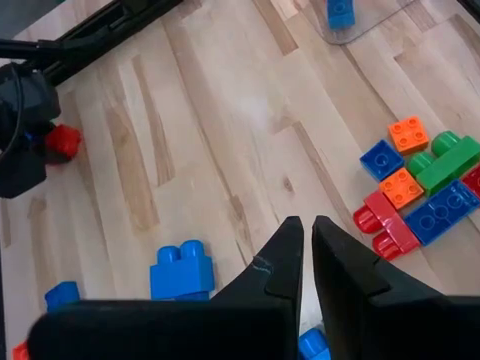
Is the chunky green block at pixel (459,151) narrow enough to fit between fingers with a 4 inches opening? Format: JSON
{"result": true}
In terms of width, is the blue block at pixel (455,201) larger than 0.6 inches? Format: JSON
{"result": true}
